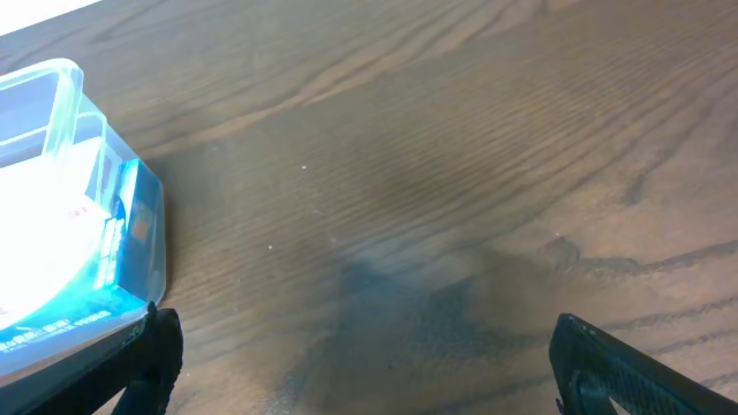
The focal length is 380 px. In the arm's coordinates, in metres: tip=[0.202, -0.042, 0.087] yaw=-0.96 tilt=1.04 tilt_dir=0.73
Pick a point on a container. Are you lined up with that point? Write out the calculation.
Container: pixel (83, 263)
Going straight down, the gripper lands at: (406, 398)
Error right in the picture ≈ -0.177 m
Error up in the picture ≈ 0.065 m
Picture right, in the arm's axes = (cos(yaw), sin(yaw)) = (cos(-0.96), sin(-0.96)) = (0.574, -0.819)
Picture up, in the arm's axes = (-sin(yaw), cos(yaw)) = (0.819, 0.574)
Move = error right × picture right + error up × picture up = -0.177 × (0.574, -0.819) + 0.065 × (0.819, 0.574) = (-0.048, 0.182) m
New position = tip + move = (0.202, -0.042) + (-0.048, 0.182) = (0.154, 0.140) m
Length of the move = √((-0.048)² + 0.182²) = 0.188 m
Lined up (within 0.02 m)? 0.188 ≥ 0.02, so no
